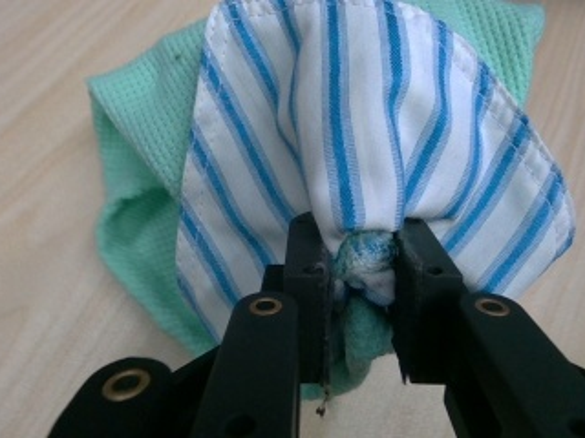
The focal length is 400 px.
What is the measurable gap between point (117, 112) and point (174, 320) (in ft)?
0.228

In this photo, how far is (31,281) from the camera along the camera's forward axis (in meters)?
0.148

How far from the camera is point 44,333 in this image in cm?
14.3

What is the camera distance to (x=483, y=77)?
98mm

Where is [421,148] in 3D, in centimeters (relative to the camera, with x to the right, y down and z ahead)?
(3.1, -1.7, 9.4)

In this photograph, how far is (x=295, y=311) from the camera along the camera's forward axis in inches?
2.77

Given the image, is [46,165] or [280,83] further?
[46,165]

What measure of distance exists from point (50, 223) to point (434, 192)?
5.52 inches

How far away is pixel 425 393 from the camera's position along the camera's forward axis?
14.5 centimetres

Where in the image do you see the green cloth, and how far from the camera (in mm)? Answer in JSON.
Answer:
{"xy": [138, 183], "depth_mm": 142}

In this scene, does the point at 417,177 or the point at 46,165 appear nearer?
the point at 417,177

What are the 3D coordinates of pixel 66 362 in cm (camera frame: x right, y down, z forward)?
(-7.7, 4.9, 14.1)

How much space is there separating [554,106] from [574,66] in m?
0.034

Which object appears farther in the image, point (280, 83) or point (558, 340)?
point (558, 340)

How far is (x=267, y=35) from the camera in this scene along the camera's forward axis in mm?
108

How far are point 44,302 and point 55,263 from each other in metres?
0.014

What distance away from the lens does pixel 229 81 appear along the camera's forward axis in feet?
0.364

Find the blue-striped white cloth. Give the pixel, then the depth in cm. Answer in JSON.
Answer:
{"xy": [372, 145], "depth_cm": 8.9}

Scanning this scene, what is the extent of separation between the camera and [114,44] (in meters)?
0.186
